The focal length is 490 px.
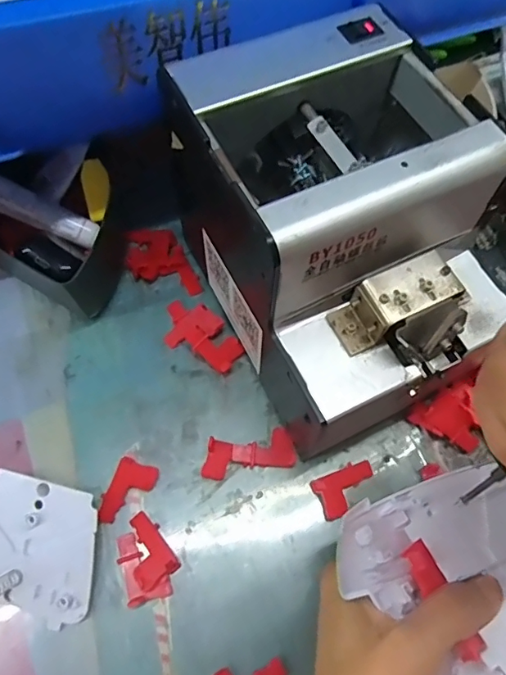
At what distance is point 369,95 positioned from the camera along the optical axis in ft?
0.888

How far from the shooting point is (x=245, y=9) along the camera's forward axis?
9.96 inches

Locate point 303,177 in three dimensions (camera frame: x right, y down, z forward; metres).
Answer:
(0.029, -0.094, 0.290)

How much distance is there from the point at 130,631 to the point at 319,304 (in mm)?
197

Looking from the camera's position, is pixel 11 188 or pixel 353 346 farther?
pixel 11 188

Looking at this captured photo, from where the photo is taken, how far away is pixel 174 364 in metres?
0.325

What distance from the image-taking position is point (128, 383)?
12.56 inches

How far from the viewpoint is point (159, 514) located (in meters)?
0.284

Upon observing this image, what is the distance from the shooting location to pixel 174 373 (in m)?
0.322

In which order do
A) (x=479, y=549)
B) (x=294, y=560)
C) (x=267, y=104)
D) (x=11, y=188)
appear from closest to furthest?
1. (x=479, y=549)
2. (x=267, y=104)
3. (x=294, y=560)
4. (x=11, y=188)

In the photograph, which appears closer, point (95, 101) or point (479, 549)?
point (479, 549)

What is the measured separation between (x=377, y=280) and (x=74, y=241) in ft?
0.676

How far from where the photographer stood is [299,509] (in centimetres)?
29.0

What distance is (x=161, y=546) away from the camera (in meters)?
0.273

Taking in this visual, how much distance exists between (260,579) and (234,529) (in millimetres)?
30

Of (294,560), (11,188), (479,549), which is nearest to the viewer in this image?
(479,549)

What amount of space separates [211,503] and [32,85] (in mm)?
240

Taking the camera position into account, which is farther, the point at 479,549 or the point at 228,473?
the point at 228,473

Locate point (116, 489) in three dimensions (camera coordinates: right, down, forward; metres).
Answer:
(-0.078, 0.087, 0.285)

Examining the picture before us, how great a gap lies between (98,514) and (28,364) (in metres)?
0.112

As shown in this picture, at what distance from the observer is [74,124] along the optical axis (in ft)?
0.887

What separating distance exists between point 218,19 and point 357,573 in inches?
10.73

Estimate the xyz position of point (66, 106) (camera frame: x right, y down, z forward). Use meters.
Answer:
(-0.098, -0.121, 0.260)
